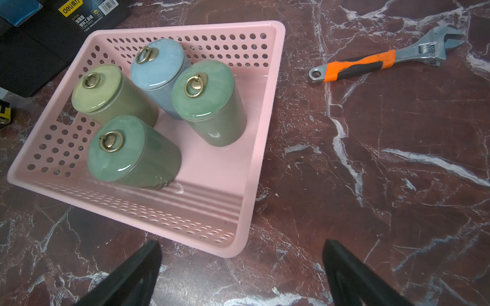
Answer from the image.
If this photo were flipped upside down, would the blue canister near <160, 62> appear below the pale green canister near <133, 157>? Answer: Yes.
If the robot was trying to centre the pale green canister near <133, 157>, did its aim overshoot to the left? Answer: No.
To hide the pale green canister near <133, 157>, which half of the photo should you cover, the left or right? Answer: Left.
